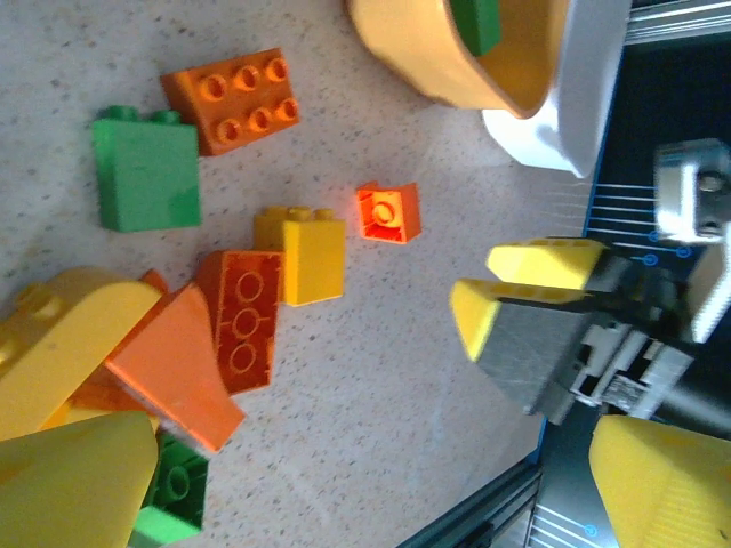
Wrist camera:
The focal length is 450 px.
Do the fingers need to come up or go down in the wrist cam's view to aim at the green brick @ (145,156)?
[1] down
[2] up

[2]

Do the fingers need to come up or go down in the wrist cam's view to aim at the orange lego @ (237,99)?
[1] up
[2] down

[1]

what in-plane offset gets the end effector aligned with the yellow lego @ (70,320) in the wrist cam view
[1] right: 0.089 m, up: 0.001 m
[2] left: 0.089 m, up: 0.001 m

[2]

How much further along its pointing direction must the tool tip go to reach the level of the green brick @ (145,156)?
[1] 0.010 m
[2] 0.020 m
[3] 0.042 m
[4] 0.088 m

[4]

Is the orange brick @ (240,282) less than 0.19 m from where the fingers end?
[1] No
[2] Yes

[2]

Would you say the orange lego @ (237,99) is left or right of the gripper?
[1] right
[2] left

[2]

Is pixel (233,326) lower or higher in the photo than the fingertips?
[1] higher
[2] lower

[1]

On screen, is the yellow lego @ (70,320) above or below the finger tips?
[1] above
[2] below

[1]

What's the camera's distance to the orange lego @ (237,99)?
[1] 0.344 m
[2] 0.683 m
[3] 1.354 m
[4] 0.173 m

[4]

